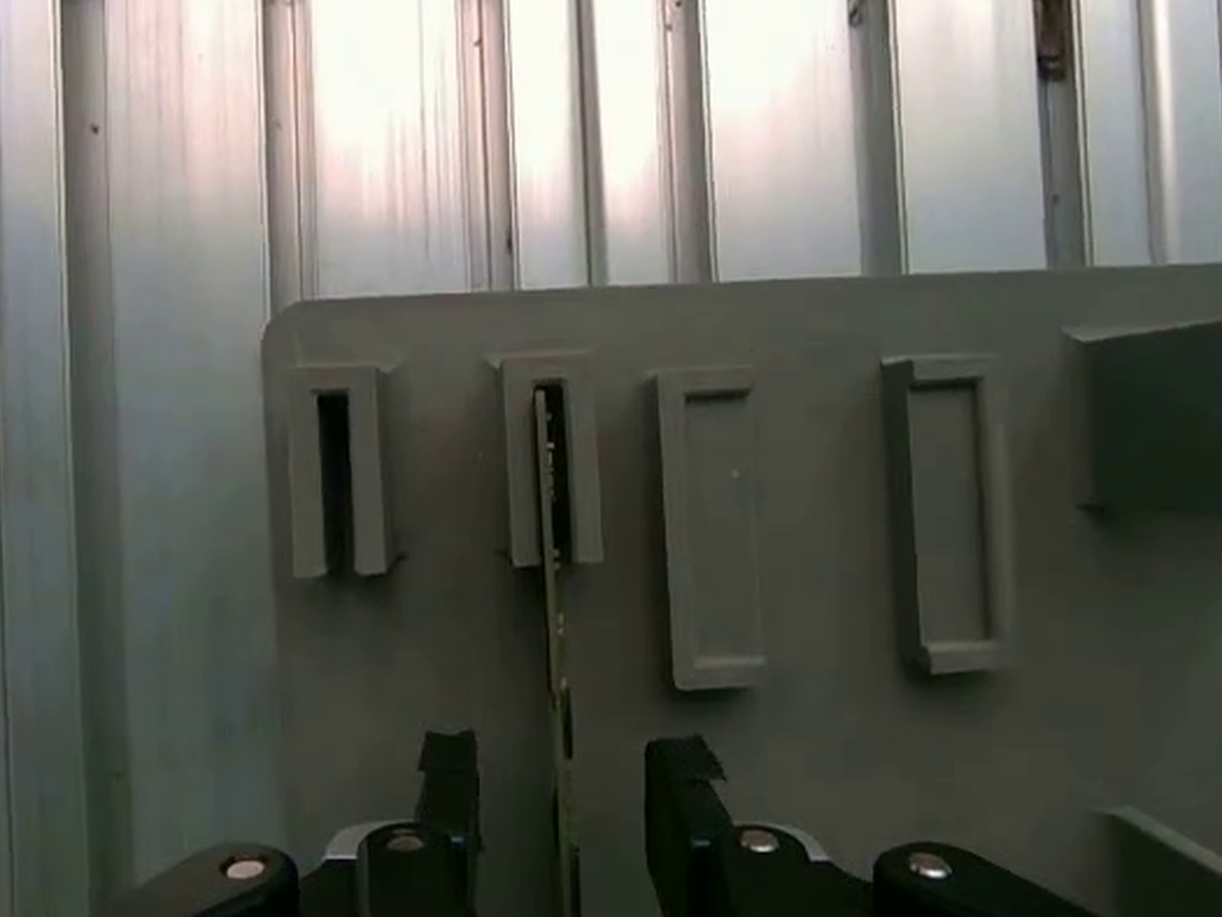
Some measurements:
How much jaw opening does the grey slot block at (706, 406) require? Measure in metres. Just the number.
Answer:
0.017
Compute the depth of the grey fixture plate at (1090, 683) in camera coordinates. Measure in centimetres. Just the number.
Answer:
18.0
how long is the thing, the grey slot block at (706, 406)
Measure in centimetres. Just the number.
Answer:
5.7
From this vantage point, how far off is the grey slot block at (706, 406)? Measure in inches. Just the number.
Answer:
6.6
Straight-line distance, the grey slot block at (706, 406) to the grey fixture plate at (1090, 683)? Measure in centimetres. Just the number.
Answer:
9.6
